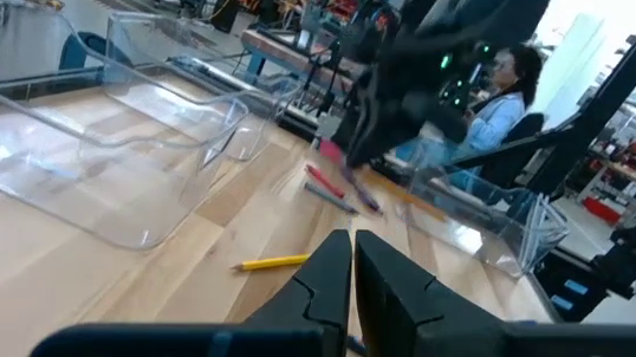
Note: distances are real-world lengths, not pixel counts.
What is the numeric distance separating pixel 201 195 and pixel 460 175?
0.501 meters

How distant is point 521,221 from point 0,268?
0.733 meters

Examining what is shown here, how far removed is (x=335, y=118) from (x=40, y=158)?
509 mm

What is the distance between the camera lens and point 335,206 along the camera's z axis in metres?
0.537

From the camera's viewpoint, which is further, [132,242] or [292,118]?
[292,118]

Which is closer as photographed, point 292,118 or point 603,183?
point 292,118

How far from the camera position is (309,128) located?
0.742 metres

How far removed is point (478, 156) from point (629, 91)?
255mm

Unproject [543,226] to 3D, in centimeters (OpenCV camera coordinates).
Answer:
(38.2, 8.1, 63.9)

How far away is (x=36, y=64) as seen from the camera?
0.472 m

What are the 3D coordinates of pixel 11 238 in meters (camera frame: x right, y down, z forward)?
(-0.217, 0.042, 0.271)

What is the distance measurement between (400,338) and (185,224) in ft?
1.092

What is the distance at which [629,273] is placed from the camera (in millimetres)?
724

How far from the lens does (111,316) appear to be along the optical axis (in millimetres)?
253

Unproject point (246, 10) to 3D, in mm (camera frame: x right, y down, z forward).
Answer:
(-838, -1974, 4507)

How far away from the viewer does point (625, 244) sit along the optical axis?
72.0 centimetres

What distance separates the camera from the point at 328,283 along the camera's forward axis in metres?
0.073

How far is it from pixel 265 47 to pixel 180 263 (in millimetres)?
1567

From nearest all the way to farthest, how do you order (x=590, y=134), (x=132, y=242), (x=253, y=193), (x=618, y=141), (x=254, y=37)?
(x=132, y=242) → (x=253, y=193) → (x=590, y=134) → (x=254, y=37) → (x=618, y=141)

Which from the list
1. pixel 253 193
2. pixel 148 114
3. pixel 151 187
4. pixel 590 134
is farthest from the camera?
pixel 590 134

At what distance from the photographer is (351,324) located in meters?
0.340

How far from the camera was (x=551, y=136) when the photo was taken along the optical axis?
689mm

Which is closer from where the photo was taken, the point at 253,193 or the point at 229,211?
the point at 229,211
